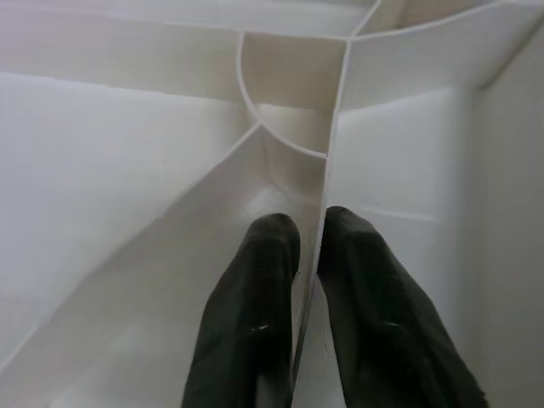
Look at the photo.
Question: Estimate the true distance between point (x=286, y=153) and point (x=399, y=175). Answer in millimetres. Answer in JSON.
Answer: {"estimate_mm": 42}

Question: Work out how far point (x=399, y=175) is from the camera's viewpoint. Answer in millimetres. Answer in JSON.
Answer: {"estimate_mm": 121}

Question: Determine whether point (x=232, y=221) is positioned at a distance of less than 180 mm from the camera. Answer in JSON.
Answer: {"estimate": true}

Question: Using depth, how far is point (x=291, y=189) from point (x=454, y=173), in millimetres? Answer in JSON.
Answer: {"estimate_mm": 59}

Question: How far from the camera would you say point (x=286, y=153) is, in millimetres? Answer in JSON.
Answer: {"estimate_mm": 111}

